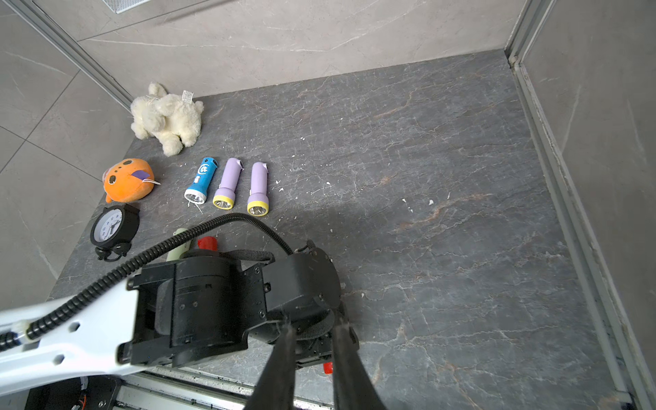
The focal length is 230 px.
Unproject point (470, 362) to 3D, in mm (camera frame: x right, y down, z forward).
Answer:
(220, 208, 325)

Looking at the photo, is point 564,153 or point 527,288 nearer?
point 527,288

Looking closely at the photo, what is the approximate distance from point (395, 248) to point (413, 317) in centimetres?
10.6

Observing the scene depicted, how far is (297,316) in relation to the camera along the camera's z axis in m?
0.184

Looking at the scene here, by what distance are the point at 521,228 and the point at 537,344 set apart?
159mm

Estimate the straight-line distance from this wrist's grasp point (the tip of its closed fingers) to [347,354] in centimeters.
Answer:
2.2

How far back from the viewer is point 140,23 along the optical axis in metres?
0.611

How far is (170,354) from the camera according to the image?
0.157 metres

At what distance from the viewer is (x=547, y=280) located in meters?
0.341

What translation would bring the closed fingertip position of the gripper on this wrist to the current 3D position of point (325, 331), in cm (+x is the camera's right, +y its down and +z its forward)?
(0.7, 4.6, 9.3)

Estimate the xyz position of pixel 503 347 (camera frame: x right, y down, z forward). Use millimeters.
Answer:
(264, 186, 323)

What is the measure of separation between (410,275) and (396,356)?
0.118 meters

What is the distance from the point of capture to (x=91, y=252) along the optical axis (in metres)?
0.612

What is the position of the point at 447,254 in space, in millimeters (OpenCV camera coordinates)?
(223, 78, 390)

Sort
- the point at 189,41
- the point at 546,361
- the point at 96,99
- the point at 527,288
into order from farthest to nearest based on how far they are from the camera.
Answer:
the point at 96,99 → the point at 189,41 → the point at 527,288 → the point at 546,361

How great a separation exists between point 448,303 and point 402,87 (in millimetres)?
464

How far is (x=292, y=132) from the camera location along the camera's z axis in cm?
60.0

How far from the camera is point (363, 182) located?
1.602ft

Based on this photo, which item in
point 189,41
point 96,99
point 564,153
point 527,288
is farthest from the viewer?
point 96,99

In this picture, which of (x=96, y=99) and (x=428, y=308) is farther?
(x=96, y=99)

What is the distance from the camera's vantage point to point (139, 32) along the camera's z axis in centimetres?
63.3

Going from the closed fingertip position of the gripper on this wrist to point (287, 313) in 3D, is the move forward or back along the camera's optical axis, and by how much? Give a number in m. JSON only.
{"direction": "forward", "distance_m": 0.089}

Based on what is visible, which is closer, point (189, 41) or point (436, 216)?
point (436, 216)

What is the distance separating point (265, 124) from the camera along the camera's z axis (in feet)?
2.094

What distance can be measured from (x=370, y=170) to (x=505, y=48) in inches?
17.04

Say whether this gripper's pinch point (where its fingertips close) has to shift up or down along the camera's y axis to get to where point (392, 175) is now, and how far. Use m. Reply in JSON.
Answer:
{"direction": "up", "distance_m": 0.109}

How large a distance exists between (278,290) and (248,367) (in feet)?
0.985
